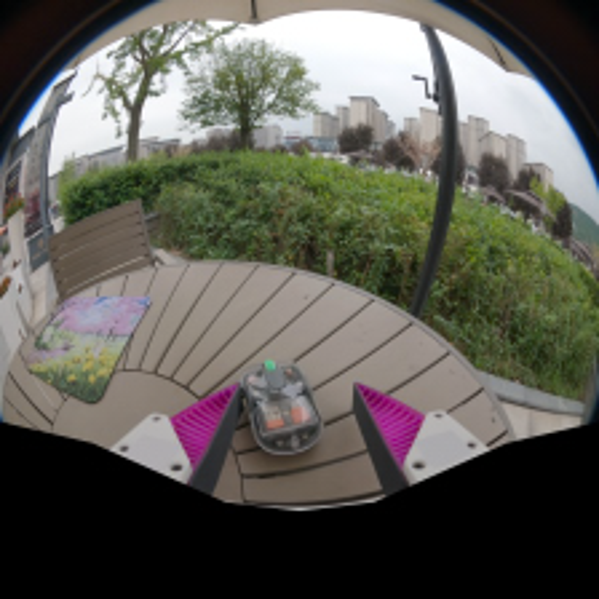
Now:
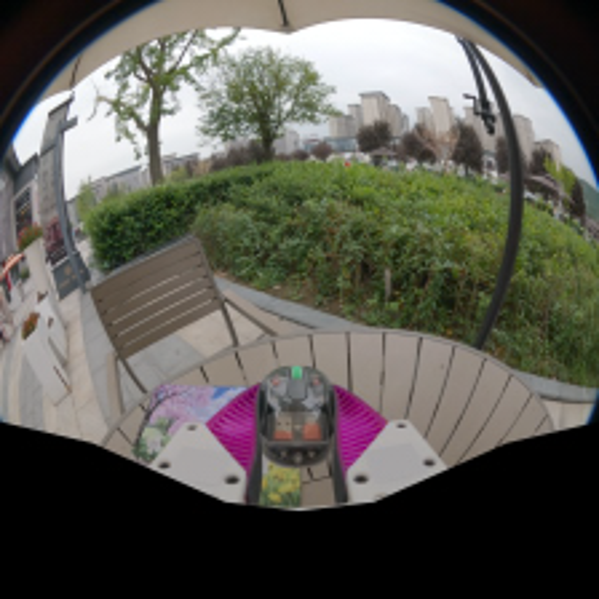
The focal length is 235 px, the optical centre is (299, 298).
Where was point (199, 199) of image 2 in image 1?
[166, 179]
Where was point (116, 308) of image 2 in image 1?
[64, 258]
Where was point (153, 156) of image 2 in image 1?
[133, 136]
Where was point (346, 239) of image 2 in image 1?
[292, 220]
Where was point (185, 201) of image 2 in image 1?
[153, 181]
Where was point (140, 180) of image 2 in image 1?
[119, 160]
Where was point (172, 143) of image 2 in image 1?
[154, 125]
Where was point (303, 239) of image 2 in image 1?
[253, 220]
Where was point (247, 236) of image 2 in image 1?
[201, 215]
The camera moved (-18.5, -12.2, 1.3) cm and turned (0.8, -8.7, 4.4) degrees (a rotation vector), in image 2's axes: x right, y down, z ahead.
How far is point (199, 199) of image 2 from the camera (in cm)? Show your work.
Match in image 1: (166, 179)
Lens distortion: too large to triangulate
Estimated depth ≈ 312.1 cm
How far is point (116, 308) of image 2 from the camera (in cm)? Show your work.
Match in image 1: (64, 258)
Lens distortion: too large to triangulate
Estimated depth ≈ 64.7 cm
